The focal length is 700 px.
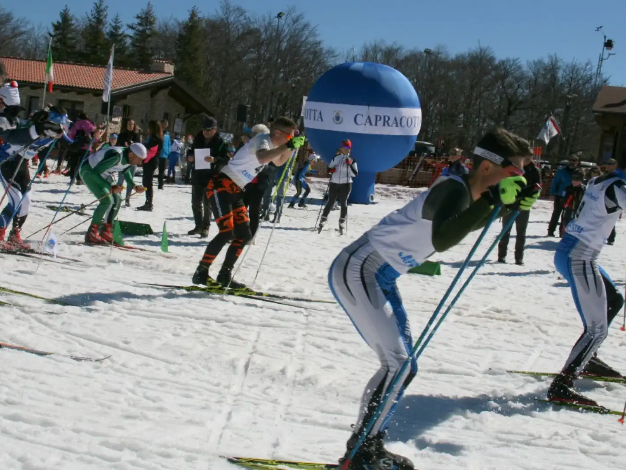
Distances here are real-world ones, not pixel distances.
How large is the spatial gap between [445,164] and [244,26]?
2904 cm

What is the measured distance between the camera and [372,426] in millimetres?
3057

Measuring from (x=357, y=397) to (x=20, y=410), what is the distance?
6.21ft

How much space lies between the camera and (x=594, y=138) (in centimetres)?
5389

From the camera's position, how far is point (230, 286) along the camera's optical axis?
260 inches

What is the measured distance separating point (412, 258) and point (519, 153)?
2.16 ft

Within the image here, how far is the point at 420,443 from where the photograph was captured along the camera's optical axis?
359cm

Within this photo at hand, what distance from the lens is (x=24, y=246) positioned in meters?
7.38

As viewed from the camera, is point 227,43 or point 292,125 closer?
point 292,125

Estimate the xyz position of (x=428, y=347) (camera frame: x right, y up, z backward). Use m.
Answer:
(0.88, -0.86, -5.41)

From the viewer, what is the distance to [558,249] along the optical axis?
4831 mm

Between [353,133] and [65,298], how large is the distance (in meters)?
14.1

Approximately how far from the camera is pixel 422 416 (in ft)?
13.1

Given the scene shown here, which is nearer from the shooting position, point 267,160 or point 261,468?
point 261,468

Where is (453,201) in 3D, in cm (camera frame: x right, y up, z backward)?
(57, 14, -292)

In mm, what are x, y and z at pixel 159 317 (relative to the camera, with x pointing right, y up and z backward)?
(-1191, -642, -5394)

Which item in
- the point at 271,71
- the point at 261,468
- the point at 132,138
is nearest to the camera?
the point at 261,468

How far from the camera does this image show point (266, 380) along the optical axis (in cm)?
427

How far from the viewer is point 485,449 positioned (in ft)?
11.9

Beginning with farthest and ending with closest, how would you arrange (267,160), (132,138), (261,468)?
(132,138), (267,160), (261,468)

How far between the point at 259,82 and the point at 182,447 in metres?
47.1

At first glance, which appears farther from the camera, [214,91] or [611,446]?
[214,91]

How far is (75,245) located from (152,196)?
430 cm
